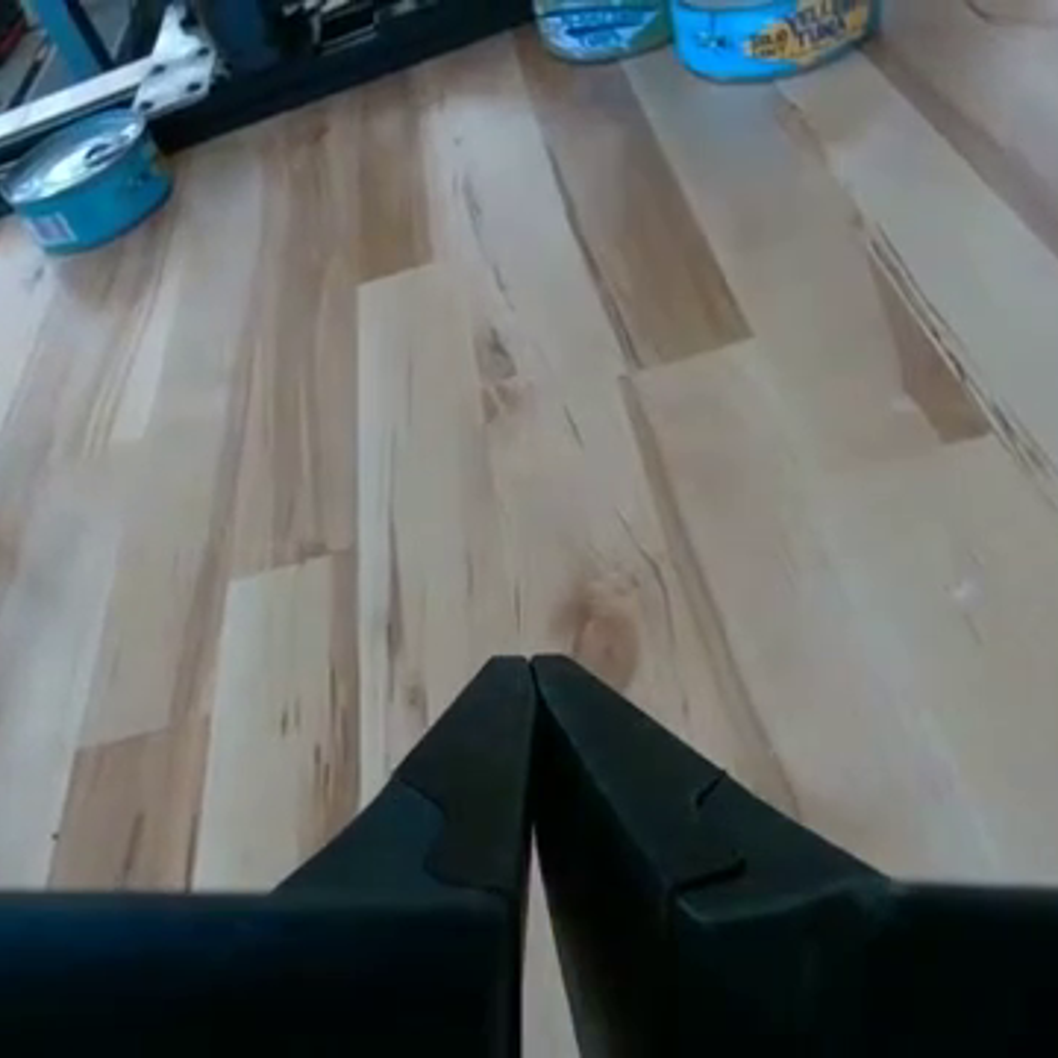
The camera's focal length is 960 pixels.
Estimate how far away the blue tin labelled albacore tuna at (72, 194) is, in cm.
49.3
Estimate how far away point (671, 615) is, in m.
0.239
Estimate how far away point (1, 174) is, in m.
0.562
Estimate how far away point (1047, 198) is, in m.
0.296
